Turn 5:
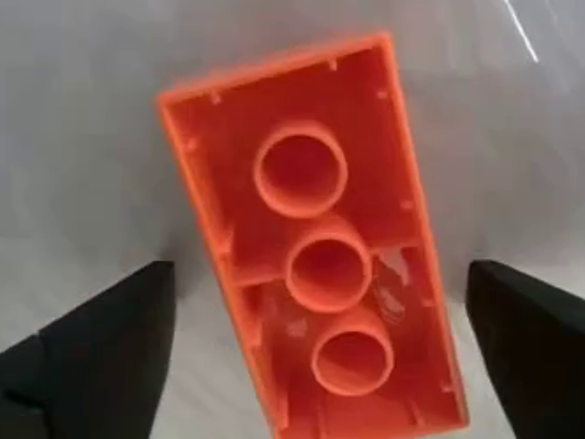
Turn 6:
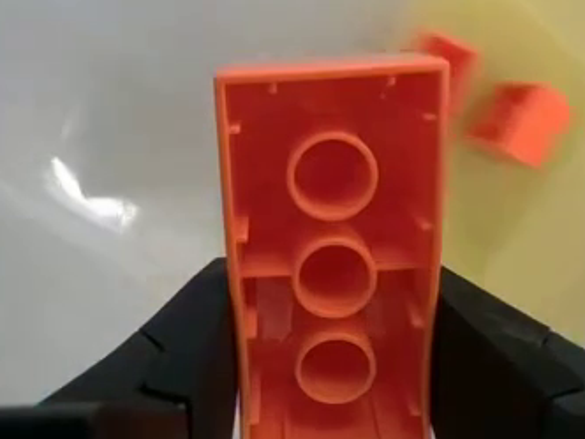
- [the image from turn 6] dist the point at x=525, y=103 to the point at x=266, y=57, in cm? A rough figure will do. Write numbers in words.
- eleven centimetres
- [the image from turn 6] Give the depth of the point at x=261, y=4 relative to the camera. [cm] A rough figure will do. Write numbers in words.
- twenty-four centimetres
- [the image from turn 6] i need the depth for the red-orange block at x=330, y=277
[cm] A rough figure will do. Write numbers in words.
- eight centimetres
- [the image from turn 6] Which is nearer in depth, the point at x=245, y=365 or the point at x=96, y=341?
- the point at x=245, y=365
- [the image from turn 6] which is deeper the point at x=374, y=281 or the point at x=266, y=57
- the point at x=266, y=57
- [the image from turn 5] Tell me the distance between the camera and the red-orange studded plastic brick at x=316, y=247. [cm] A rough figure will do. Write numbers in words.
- ten centimetres
